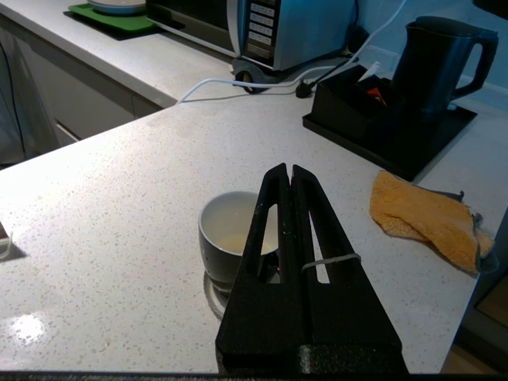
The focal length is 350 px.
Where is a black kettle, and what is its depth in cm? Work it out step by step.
Pixel: (443, 38)
Edge pixels: (429, 120), (455, 21)
Span in pixels = sqrt((455 - 429)^2 + (120 - 21)^2) = 102 px
Actual span ≈ 19.7 cm
Distance = focal length * actual span / span in pixels = 350 * 19.7 / 102 = 67.6 cm
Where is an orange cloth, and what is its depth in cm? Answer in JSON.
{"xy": [418, 215], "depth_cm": 47.8}
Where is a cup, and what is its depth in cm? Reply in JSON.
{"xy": [225, 218], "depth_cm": 35.7}
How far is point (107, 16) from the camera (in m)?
1.045
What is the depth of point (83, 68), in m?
1.018
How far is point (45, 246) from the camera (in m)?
0.413
